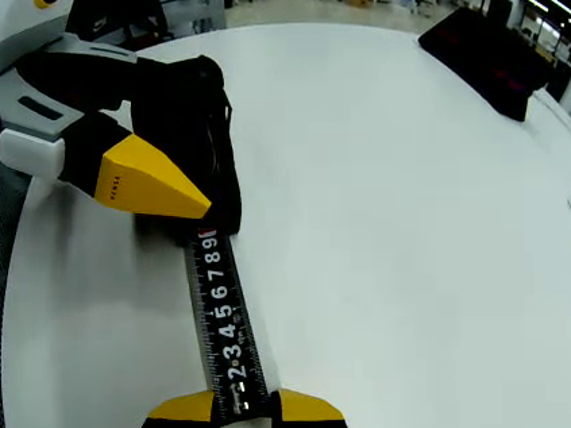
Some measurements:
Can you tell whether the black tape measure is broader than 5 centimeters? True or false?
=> False.
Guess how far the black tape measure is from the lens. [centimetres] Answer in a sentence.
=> The black tape measure sits 11.5 centimeters from the camera.
